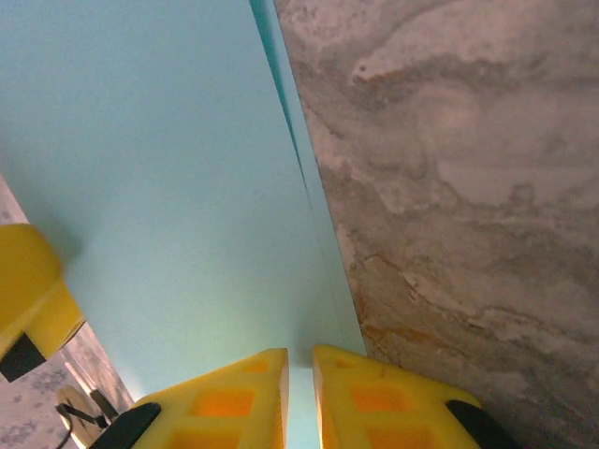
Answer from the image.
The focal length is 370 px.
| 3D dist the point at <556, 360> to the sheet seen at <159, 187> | 9.5 cm. |
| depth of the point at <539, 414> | 5.7 cm. |
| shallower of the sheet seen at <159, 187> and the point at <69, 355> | The sheet seen at <159, 187>. |
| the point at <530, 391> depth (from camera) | 5.7 cm. |
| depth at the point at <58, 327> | 15.0 cm. |
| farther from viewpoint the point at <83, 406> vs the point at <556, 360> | The point at <83, 406>. |
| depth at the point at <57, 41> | 9.9 cm. |
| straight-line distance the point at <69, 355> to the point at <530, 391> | 64.8 cm. |
